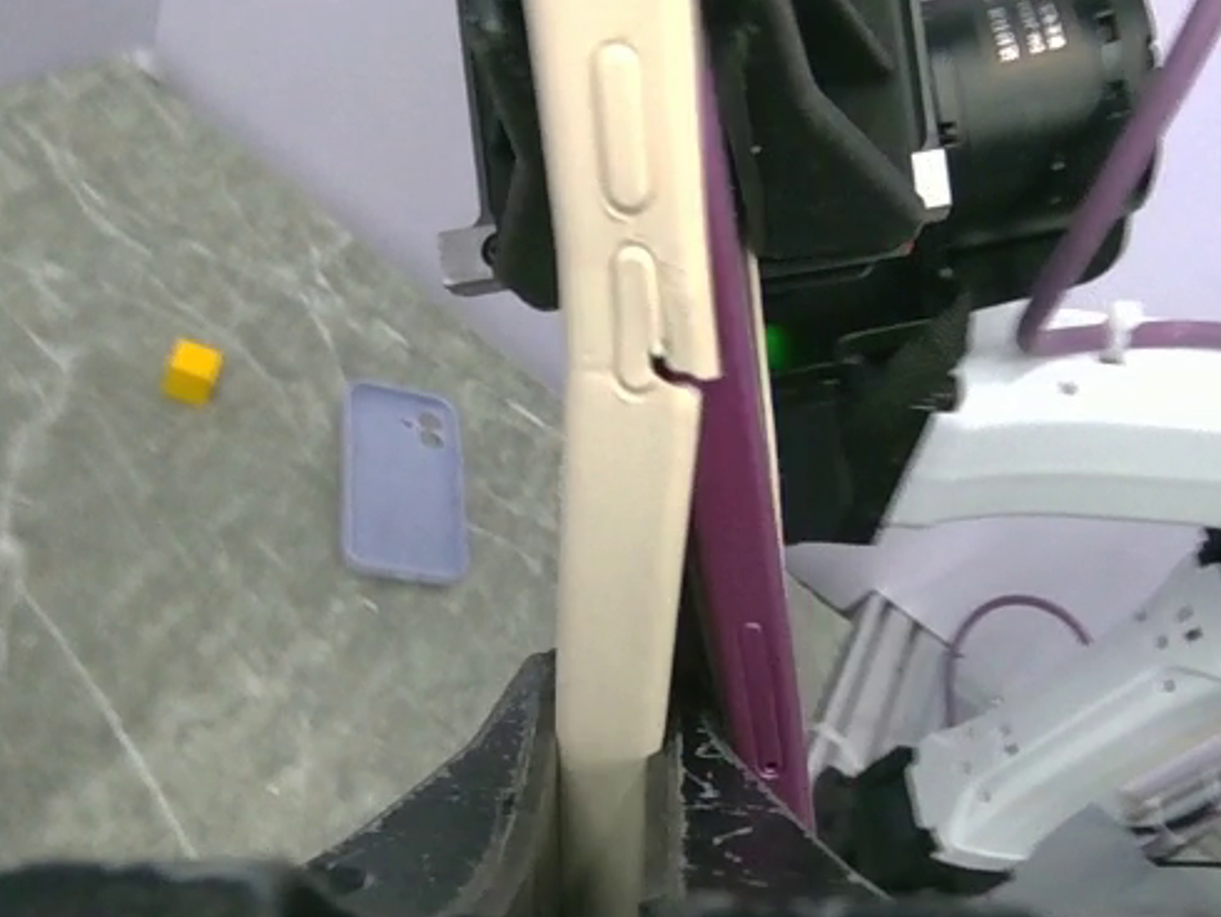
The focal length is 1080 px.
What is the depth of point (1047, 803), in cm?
50.1
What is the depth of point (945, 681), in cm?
85.3
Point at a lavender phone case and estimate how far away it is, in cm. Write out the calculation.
Position in the image: (404, 479)
Edge pixels: (342, 483), (464, 483)
Size in the image = 464 - 342 = 122 px
Actual size ≈ 8.0 cm
Depth = focal length * actual size / size in the image = 1080 * 8.0 / 122 = 70.8 cm
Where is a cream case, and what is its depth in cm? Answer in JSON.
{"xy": [621, 449], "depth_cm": 9.5}
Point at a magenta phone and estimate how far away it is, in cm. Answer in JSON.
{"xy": [746, 599], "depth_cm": 11.7}
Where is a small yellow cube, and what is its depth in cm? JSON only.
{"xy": [193, 370], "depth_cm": 63.2}
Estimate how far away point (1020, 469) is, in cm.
31.4
